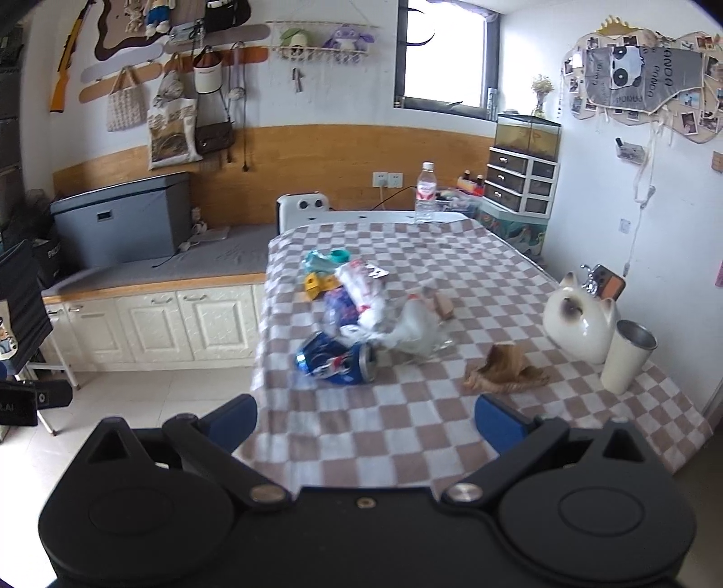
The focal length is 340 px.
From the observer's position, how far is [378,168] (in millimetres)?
1712

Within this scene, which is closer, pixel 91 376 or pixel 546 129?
pixel 546 129

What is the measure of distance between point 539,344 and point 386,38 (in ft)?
5.66

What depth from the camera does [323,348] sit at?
1.496ft

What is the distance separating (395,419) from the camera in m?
0.40

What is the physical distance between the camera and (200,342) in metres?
1.41

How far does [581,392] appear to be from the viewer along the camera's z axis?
434mm

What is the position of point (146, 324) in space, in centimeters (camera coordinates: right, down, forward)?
(-102.6, 5.1, 130.6)

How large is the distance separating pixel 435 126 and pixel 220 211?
4.185 ft

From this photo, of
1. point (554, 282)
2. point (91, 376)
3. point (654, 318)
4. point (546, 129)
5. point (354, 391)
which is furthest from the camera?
point (91, 376)

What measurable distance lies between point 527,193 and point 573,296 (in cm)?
105.4

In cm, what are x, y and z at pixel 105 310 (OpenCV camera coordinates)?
(-122.4, -1.8, 121.2)

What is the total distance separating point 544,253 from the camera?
1.53m

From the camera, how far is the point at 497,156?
1.46m

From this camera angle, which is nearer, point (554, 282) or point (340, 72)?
point (554, 282)

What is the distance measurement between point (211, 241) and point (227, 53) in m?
1.01

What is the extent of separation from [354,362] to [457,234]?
29.08 inches

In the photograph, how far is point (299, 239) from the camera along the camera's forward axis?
3.013ft

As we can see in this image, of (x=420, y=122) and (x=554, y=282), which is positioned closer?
(x=554, y=282)

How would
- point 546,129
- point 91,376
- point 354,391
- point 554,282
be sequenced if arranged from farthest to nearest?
point 91,376
point 546,129
point 554,282
point 354,391

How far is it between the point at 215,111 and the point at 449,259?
1.43 metres

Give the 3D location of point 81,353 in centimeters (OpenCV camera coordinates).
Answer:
(-153.0, 21.3, 129.5)

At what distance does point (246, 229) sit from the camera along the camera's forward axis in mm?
1638
